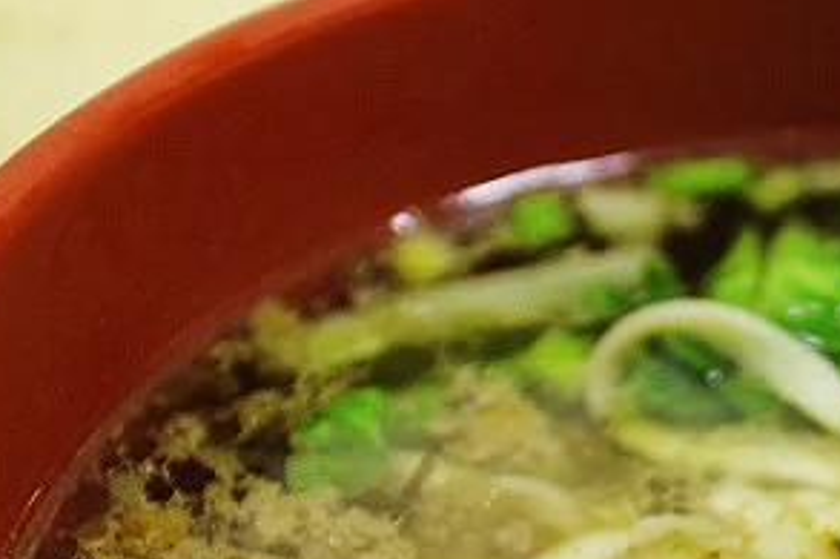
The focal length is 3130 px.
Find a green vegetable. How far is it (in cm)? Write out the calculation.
Position in the image: (468, 308)
Edges: (259, 345), (672, 270)
Apparent span = √((672 - 259)² + (345 - 270)²) = 420 px
True span ≈ 3.5 cm
Distance = focal length × true span / apparent span = 3130 × 3.5 / 420 = 26.1 cm
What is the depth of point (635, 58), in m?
0.263
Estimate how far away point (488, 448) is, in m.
0.249
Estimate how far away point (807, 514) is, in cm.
24.5
